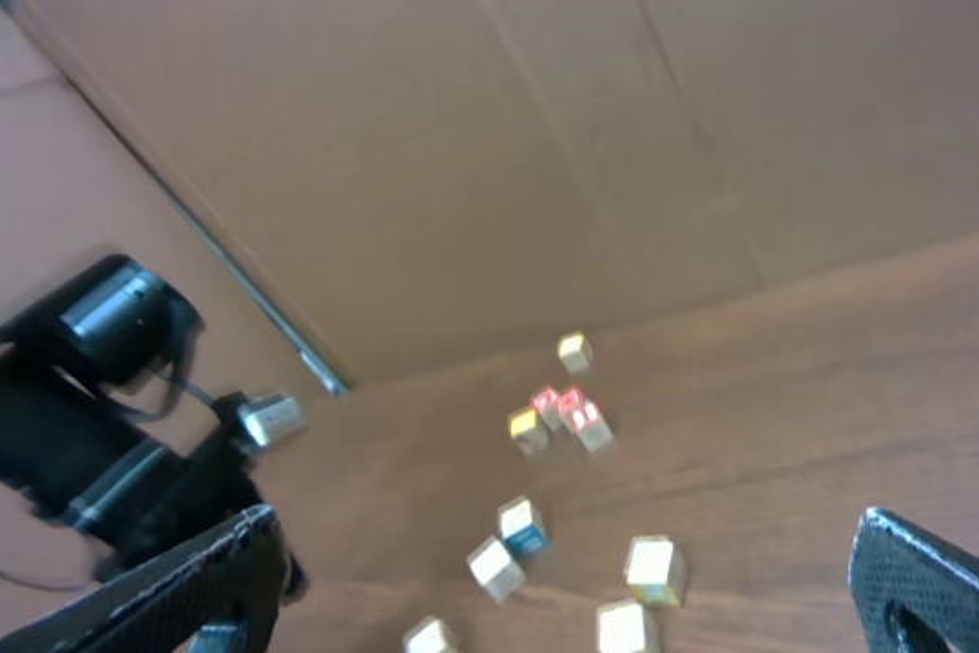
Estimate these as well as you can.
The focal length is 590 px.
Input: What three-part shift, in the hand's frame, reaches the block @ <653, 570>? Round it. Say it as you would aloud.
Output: right by two inches, down by ten inches, forward by nine inches
